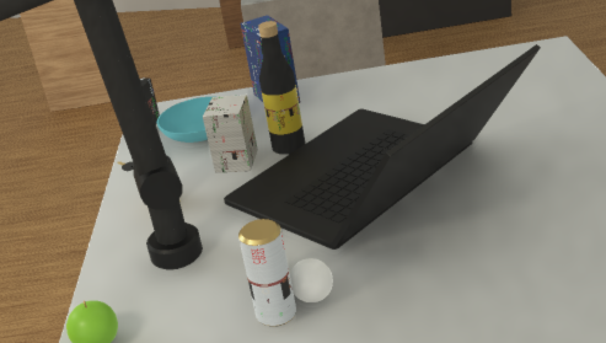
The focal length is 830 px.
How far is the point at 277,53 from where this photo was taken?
137.0cm

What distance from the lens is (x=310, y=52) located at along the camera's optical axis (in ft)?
8.888

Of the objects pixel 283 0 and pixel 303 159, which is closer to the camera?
pixel 303 159

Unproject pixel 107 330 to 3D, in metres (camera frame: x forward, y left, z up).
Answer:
(1.042, 0.248, -0.201)

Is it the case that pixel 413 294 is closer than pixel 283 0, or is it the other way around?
pixel 413 294

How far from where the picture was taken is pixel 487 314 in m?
1.032

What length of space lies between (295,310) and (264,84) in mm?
456

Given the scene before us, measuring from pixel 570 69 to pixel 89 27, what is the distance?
0.941m

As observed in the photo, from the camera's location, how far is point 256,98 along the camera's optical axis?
166.6cm

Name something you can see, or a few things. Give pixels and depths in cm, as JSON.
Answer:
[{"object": "can", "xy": [267, 272], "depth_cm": 101.4}, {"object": "laptop", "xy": [352, 155], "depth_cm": 138.5}]

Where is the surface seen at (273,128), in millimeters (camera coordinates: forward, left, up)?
(1429, 51, 75)

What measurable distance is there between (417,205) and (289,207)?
192 mm

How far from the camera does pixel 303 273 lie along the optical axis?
1064mm

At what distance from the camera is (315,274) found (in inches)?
41.79

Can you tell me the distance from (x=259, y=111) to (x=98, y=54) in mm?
602

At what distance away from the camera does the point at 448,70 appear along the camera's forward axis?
164.6cm

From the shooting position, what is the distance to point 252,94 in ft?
5.541
